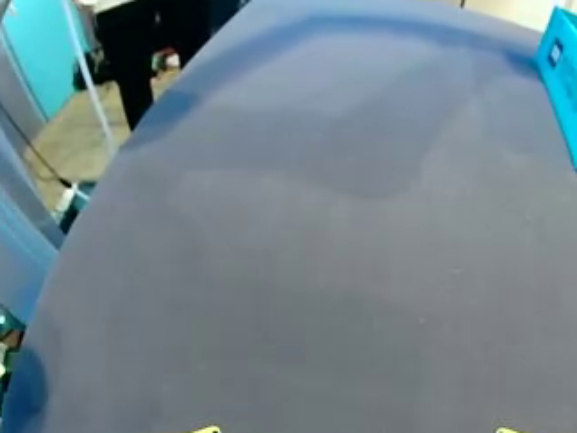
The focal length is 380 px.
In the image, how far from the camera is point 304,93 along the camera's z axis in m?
0.538

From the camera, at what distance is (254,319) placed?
0.330 meters

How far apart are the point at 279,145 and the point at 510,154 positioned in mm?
303

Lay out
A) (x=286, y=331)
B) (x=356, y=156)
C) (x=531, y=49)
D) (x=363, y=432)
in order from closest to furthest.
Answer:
1. (x=363, y=432)
2. (x=286, y=331)
3. (x=356, y=156)
4. (x=531, y=49)

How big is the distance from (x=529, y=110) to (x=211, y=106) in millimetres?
494

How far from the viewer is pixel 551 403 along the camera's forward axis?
0.803ft

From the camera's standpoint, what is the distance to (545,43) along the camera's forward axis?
1.841 ft

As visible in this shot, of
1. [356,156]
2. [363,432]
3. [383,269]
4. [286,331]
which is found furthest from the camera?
[356,156]

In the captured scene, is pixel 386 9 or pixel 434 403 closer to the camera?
pixel 434 403

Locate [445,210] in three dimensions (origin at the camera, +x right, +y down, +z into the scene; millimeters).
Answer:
(170, -11, 386)

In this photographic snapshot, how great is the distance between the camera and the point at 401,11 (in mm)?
754

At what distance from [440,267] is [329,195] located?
142 millimetres

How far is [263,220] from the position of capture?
15.65 inches

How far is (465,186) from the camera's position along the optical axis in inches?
16.01

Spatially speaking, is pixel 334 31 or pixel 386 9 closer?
pixel 334 31

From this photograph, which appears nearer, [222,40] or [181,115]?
[181,115]

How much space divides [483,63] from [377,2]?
336 mm

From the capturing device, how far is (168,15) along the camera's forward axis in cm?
124.3

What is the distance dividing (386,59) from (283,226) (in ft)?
1.273

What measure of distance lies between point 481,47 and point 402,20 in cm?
17.6

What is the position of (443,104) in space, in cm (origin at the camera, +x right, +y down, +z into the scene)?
(21.9, -17.5, 51.0)

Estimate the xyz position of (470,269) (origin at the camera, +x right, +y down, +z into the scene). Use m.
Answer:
(0.180, 0.048, 0.339)

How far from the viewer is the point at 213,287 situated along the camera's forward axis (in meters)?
0.355
